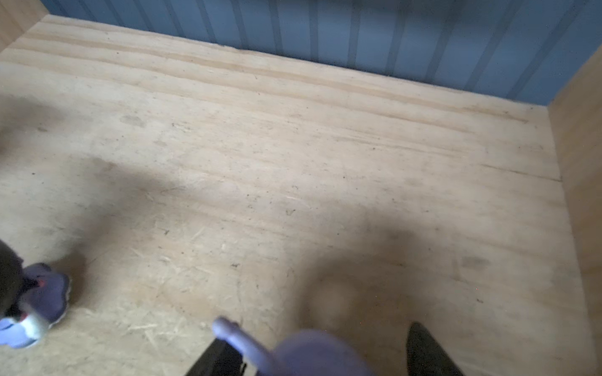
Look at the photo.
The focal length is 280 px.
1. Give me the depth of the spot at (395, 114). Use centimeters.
That's 16.8 cm.
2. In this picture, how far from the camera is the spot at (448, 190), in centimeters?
About 14.2 cm from the camera.
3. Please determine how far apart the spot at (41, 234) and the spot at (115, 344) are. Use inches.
Approximately 2.7 in.
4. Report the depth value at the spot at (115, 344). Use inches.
Estimated at 4.9 in.
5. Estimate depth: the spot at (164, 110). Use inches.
Its depth is about 7.1 in.
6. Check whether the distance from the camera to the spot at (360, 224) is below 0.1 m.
nope
